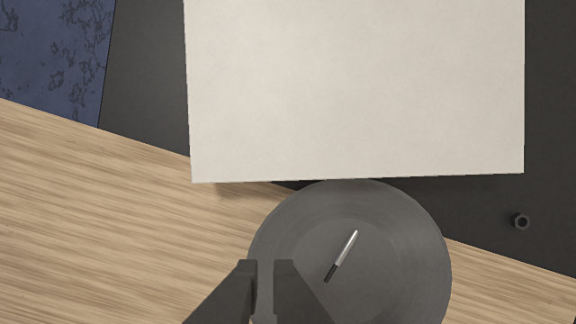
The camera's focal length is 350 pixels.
What move in the plane normal to the approach direction makes the tool tip face the box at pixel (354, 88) head-on, in cm?
right by 5.5 and up by 10.0
What move in the plane normal to the approach direction makes the tool tip face the spot at pixel (183, 147) head-on, in cm?
left by 7.4 and up by 6.3
if the hand moves 3 centimetres straight ahead, does it still fall short of the box
Return a boolean.
true
Looking at the image, how far left or right of the fingertips is the nut, in cm?
right by 21.6
